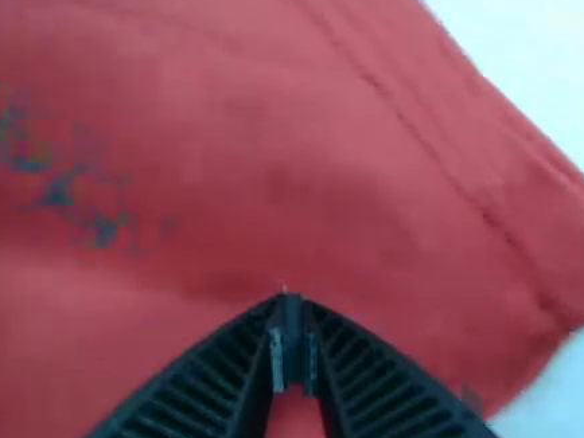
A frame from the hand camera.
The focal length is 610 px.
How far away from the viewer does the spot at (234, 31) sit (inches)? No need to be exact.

Depth: 6 in.

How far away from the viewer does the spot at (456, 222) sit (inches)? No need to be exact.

Depth: 6 in.

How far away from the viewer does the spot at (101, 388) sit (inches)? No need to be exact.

Depth: 6 in.

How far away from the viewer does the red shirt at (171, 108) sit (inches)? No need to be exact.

Depth: 6 in.

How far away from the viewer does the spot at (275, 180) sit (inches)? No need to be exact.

Depth: 6 in.

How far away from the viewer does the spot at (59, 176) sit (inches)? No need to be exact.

Depth: 6 in.

